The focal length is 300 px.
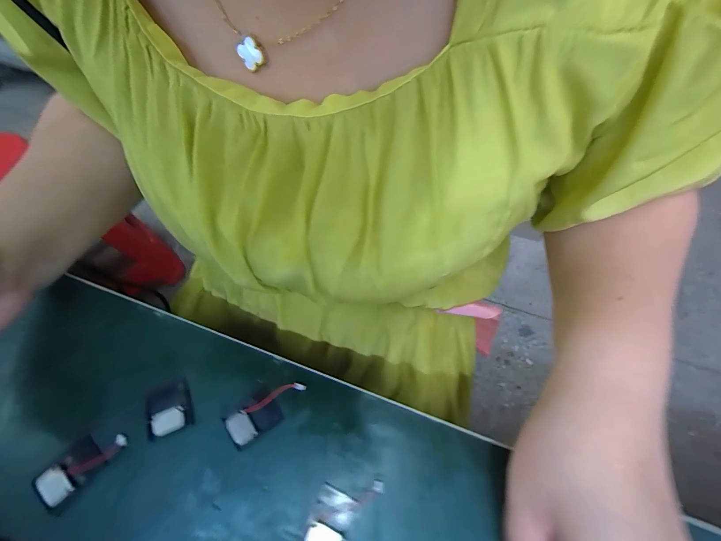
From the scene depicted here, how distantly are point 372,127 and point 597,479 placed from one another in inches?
7.08

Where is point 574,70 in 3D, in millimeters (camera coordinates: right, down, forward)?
(76, -71, 108)

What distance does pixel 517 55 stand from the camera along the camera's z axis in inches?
4.29

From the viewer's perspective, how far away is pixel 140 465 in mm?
182

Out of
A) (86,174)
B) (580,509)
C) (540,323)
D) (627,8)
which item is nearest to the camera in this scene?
(627,8)

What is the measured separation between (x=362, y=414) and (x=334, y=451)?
0.088 ft

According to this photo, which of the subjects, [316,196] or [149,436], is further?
[149,436]

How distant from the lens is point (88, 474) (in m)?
0.18

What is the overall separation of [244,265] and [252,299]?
0.12 metres

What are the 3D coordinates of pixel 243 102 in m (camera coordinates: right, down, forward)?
(-0.056, -0.080, 0.144)

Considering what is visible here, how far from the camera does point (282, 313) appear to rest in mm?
284

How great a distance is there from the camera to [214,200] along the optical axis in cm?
15.9

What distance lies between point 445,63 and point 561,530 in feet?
0.66

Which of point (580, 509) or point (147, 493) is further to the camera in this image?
point (147, 493)

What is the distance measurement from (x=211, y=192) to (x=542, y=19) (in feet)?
0.51

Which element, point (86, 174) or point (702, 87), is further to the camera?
point (86, 174)

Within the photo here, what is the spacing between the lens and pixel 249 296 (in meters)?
0.29

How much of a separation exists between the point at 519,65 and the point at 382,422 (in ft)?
0.65

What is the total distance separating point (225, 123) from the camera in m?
0.15

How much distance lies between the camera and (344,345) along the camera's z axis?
296 millimetres

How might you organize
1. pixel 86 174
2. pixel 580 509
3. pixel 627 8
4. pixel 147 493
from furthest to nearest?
pixel 86 174 → pixel 147 493 → pixel 580 509 → pixel 627 8

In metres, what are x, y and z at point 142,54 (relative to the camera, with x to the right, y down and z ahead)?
(-0.101, -0.100, 0.141)

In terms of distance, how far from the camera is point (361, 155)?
0.447ft
